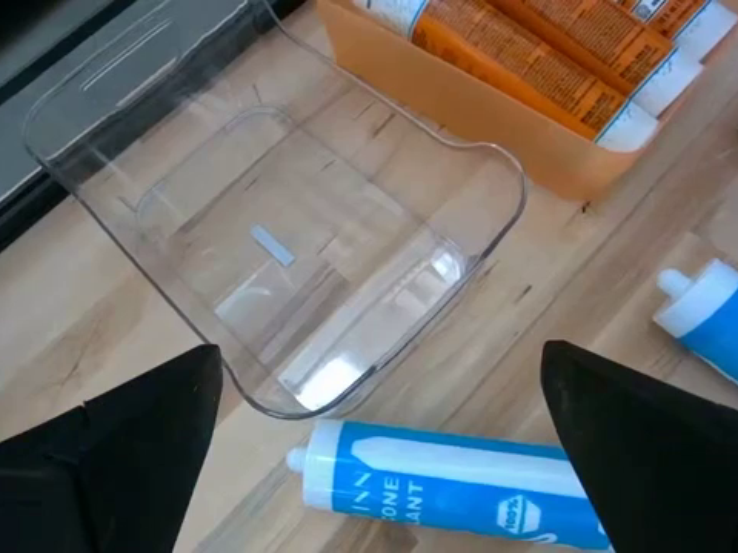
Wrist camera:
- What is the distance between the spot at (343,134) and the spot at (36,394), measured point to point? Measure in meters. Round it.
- roughly 0.29m
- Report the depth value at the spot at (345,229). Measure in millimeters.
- 357mm, roughly.
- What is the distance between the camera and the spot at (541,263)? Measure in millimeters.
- Around 337mm.
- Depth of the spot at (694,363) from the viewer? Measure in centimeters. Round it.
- Roughly 31cm from the viewpoint.
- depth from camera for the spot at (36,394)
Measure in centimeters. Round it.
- It's roughly 33cm from the lens.
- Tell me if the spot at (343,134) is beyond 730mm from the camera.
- no
